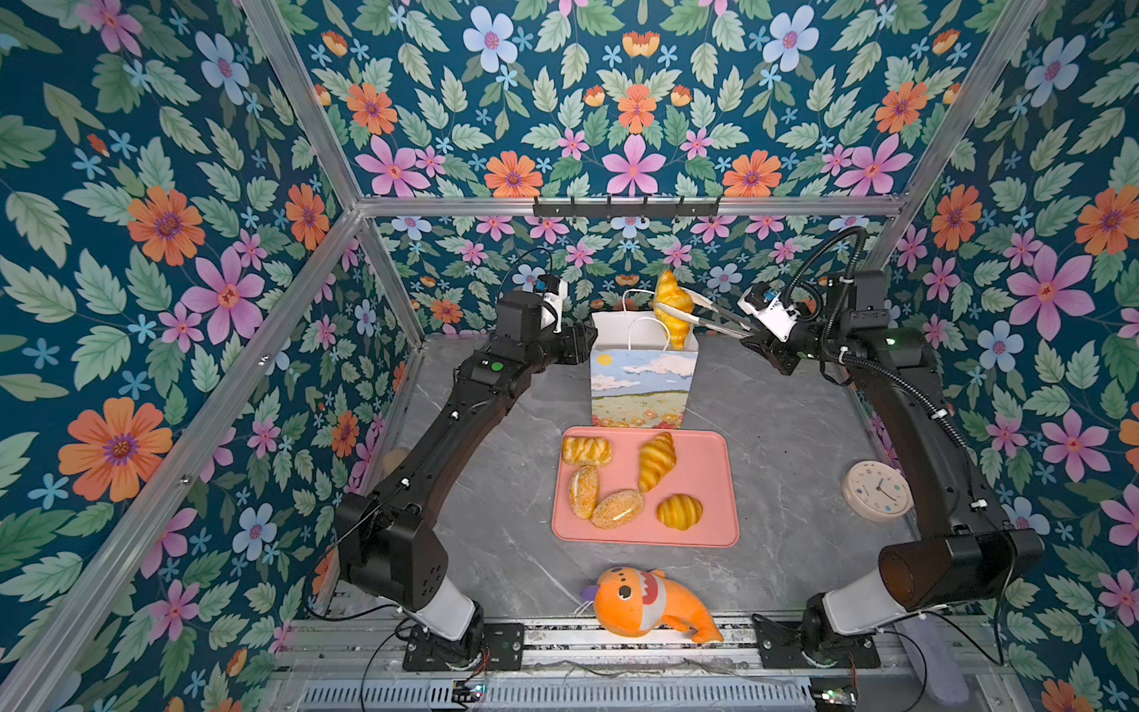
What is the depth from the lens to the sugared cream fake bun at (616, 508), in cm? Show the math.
Actual size ≈ 10.8 cm
Edge pixels: (597, 527), (635, 489)
Size in the image = √((635 − 597)² + (527 − 489)²) = 54 px
Focal length ≈ 430 px
Distance from the camera = focal length × actual size / size in the image = 430 × 10.8 / 54 = 86.0 cm
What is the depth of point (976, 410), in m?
0.805
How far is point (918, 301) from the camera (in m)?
0.940
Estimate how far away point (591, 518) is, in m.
0.887
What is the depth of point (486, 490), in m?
0.947
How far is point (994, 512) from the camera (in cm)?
42.1
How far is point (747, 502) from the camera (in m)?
0.928
